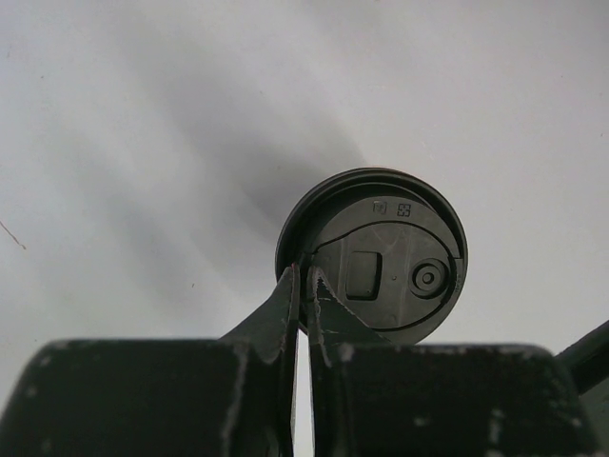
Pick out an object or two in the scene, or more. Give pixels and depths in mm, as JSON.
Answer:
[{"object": "lid", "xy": [382, 257], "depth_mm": 157}]

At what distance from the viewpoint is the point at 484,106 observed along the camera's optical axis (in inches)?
10.27

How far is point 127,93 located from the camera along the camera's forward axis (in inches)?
9.40

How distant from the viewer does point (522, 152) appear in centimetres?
26.9

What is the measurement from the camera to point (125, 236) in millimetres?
253

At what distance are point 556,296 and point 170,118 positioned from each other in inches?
12.42

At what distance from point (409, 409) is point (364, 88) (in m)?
0.25

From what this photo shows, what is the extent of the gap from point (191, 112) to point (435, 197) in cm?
16.7

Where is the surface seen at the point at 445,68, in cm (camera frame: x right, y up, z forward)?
(9.5, 11.3, 25.4)

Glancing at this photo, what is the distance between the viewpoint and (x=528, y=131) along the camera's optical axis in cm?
26.7

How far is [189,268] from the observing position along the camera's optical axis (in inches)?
10.24

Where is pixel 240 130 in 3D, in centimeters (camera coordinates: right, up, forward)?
(-4.5, 6.7, 24.9)

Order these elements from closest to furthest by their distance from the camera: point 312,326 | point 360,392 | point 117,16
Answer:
1. point 360,392
2. point 312,326
3. point 117,16

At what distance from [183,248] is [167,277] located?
2.3 cm

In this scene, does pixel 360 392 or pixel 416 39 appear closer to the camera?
pixel 360 392

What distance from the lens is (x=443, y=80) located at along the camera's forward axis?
25.6cm

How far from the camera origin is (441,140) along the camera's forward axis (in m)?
0.26

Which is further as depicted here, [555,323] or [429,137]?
[555,323]
